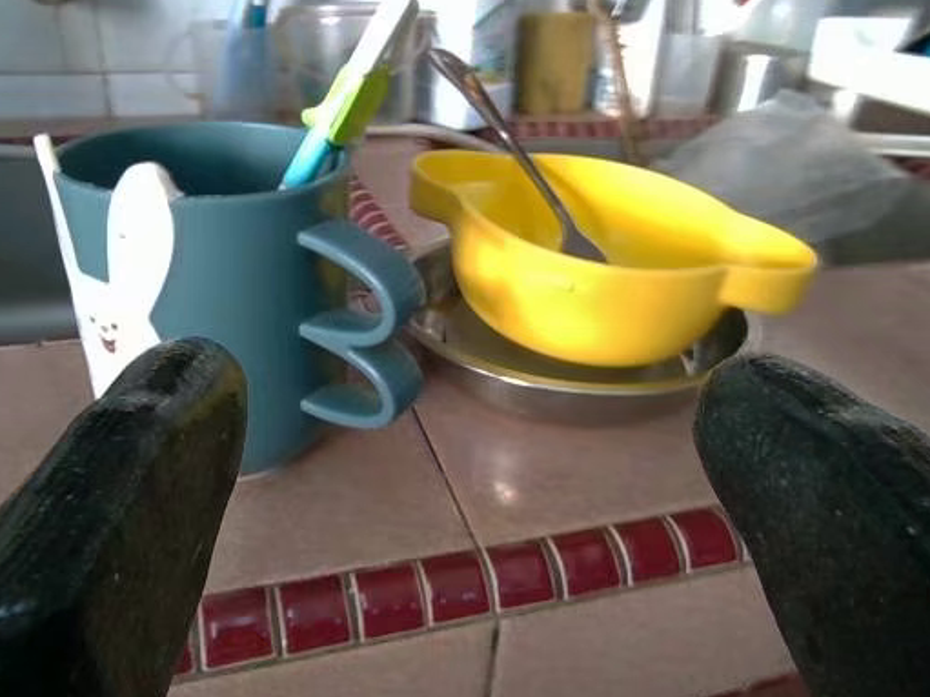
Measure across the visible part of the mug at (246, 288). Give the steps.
True size ~ 8.9 cm
Endpoints: (79, 322), (404, 257)
Size in the image = sqrt((404 - 79)**2 + (322 - 257)**2) = 331 px
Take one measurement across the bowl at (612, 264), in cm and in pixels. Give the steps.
True size ~ 11.7 cm
Endpoints: (451, 238), (799, 296)
Size in the image = sqrt((799 - 451)**2 + (296 - 238)**2) = 353 px
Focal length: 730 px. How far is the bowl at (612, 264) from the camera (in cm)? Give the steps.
Distance = focal length * true size / size in the image = 730 * 11.7 / 353 = 24.2 cm
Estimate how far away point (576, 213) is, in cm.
31.4
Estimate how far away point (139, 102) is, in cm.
62.5
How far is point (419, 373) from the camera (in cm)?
19.8
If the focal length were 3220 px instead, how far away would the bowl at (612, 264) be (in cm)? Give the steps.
Distance = focal length * true size / size in the image = 3220 * 11.7 / 353 = 106.7 cm
